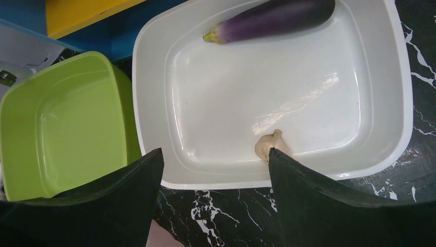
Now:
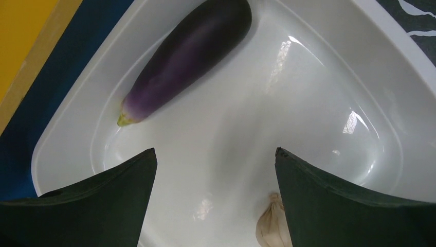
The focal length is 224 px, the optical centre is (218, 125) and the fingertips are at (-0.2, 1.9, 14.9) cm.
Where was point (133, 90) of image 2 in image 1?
[234, 18]
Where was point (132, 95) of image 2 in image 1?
[231, 21]
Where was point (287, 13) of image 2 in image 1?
[352, 25]
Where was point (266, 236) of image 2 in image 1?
[264, 143]
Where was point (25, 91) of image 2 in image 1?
out of view
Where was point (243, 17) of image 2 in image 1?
[327, 11]
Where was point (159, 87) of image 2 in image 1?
[253, 25]
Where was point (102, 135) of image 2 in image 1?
[186, 39]
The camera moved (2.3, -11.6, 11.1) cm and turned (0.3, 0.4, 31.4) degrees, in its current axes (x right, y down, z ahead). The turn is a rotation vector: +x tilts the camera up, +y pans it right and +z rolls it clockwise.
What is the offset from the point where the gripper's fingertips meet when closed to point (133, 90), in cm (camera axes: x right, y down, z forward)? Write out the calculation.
Match in image 1: (234, 18)
Lens distortion: small
Corrected for the turn = (234, 18) rotated by (-0.3, -0.4, -31.4) degrees = (175, 27)
Parallax in y = 27 - 90 = -63 px
Pixels from centre = 27 - 125 = -98 px
Depth = (focal length * move down - pixels from centre * move ahead) / parallax = (224 * (-11.6) - (-98) * 11.1) / (-63) = (-2598.4 - (-1087.8)) / (-63) = -1510.6 / (-63) = 24.0 cm
Right of the camera = (x - centre x) * depth / focal length = (133 - 218) * 24.0 / 224 = -9.1 cm
Down from the camera = (y - centre y) * depth / focal length = (90 - 125) * 24.0 / 224 = -3.8 cm
From the fingertips = (right, down, depth) - fingertips = (-9.1, -3.8, 24.0) - (-0.2, 1.9, 14.9) = (-8.9, -5.7, 9.1) cm
Between the fingers? no
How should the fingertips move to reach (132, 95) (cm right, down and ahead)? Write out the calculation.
Match in image 1: (231, 21)
Lens distortion: small
Corrected for the turn = (231, 21) rotated by (-0.3, -0.4, -31.4) degrees = (174, 31)
Parallax in y = 31 - 95 = -64 px
Pixels from centre = 31 - 125 = -94 px
Depth = (focal length * move down - pixels from centre * move ahead) / parallax = (224 * (-11.6) - (-94) * 11.1) / (-64) = (-2598.4 - (-1043.4)) / (-64) = -1555 / (-64) = 24.3 cm
Right of the camera = (x - centre x) * depth / focal length = (132 - 218) * 24.3 / 224 = -9.3 cm
Down from the camera = (y - centre y) * depth / focal length = (95 - 125) * 24.3 / 224 = -3.3 cm
From the fingertips = (right, down, depth) - fingertips = (-9.3, -3.3, 24.3) - (-0.2, 1.9, 14.9) = (-9.1, -5.2, 9.4) cm
Between the fingers? no
